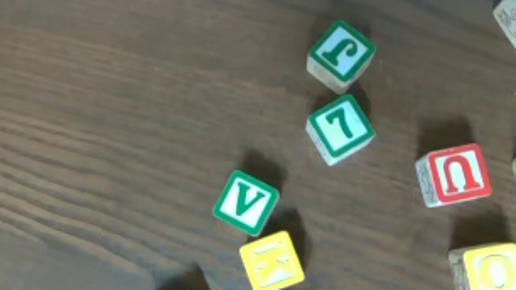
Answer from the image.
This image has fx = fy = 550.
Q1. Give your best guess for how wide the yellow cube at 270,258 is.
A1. 3.1 centimeters

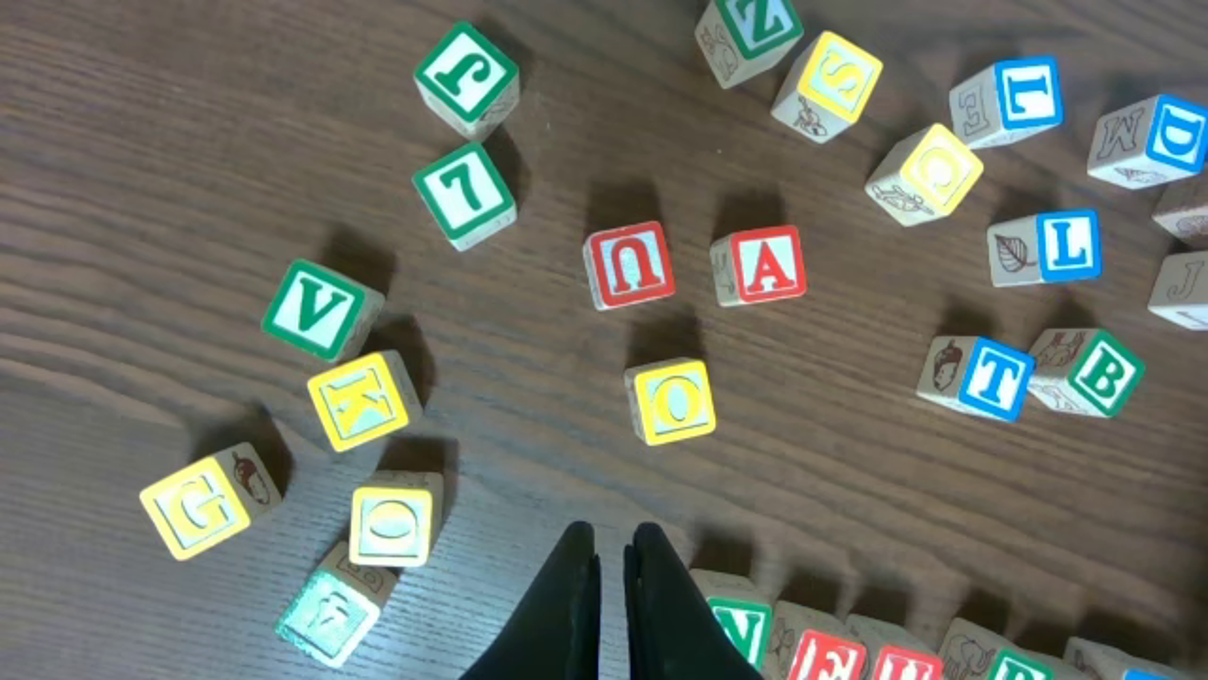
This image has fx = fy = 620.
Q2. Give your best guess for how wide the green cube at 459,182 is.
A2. 3.0 centimeters

